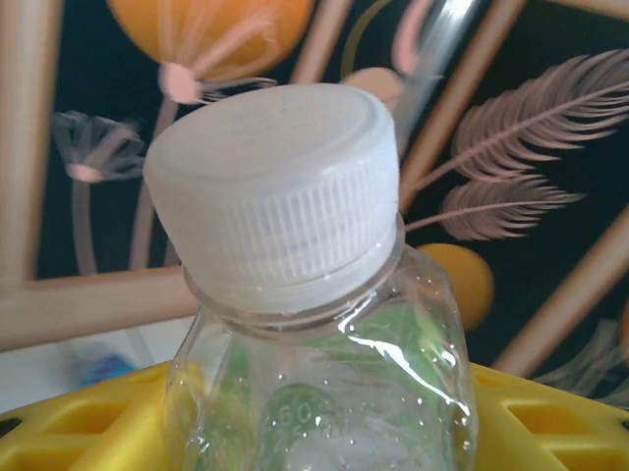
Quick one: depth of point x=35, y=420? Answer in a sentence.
The z-distance from the camera to point x=35, y=420 is 64 mm.
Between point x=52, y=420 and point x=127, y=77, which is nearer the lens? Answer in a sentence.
Measured from the camera, the closer of point x=127, y=77 and point x=52, y=420 is point x=52, y=420.
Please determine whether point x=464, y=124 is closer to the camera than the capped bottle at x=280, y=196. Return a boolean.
False
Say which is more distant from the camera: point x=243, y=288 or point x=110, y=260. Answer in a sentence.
Of the two, point x=243, y=288 and point x=110, y=260, the farther is point x=110, y=260.
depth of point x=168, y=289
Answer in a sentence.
The camera sees point x=168, y=289 at a depth of 676 mm.
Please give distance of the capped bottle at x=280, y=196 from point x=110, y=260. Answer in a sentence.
The distance from the capped bottle at x=280, y=196 to point x=110, y=260 is 575 mm.
